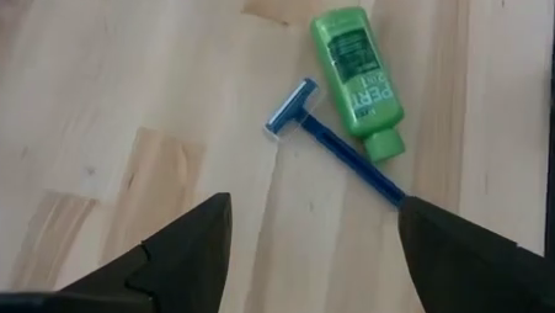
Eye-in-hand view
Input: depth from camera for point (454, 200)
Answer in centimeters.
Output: 26.1 cm
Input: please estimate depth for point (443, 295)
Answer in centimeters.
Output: 8.4 cm
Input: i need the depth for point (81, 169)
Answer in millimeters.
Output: 237 mm
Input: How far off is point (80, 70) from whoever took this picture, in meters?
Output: 0.247 m
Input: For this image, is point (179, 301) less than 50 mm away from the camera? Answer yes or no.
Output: no
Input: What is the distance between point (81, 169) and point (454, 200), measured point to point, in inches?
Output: 9.2 in
